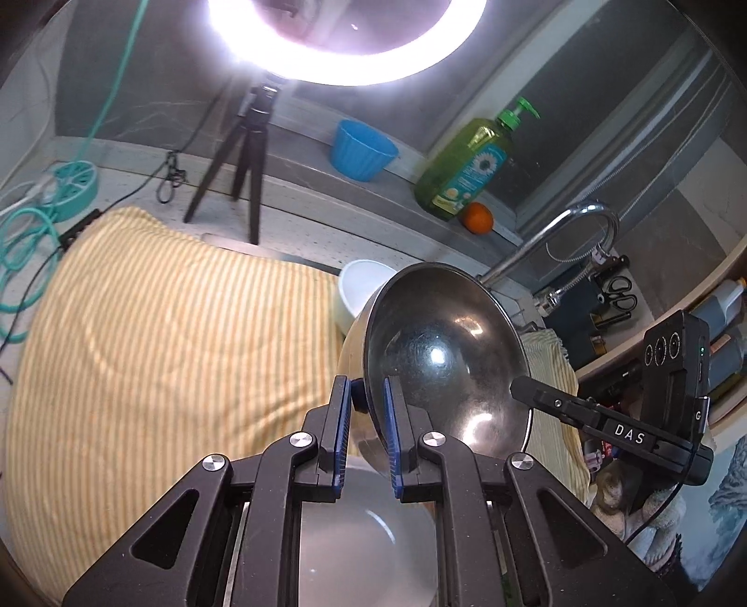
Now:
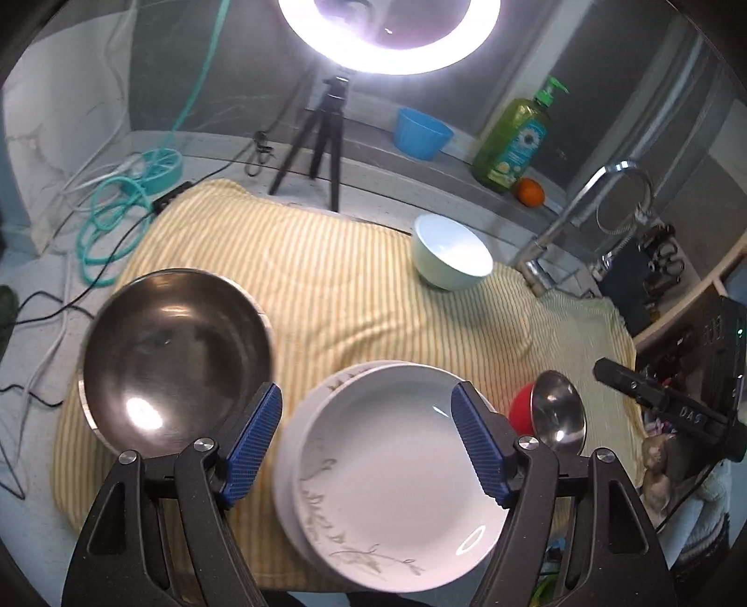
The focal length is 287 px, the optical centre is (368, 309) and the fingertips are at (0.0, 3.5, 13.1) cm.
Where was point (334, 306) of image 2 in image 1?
[243, 381]
